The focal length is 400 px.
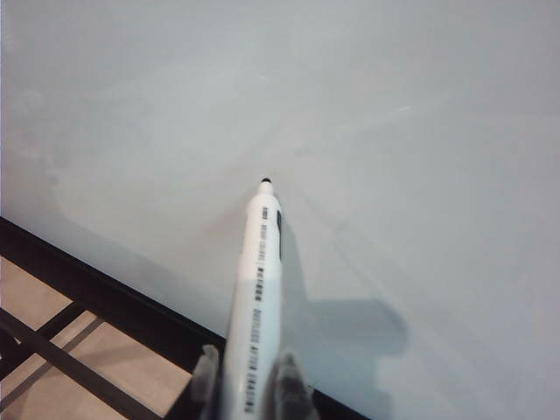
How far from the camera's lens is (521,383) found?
0.670ft

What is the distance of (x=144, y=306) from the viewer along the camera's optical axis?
361 millimetres

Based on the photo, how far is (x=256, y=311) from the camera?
0.346 feet

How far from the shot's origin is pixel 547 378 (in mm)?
196

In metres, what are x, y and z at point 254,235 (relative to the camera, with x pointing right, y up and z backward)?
(-0.010, -0.009, -0.134)

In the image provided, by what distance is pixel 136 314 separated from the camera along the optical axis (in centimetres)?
36.0

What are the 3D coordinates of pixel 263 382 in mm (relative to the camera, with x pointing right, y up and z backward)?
(-5, -39, -89)

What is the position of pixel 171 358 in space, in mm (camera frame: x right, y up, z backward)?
(-94, -124, -332)

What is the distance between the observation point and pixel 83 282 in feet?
1.282

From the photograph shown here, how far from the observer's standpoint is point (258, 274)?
11.7cm

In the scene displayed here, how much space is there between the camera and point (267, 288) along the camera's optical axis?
0.113 meters

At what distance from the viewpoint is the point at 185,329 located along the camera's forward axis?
34.5 cm
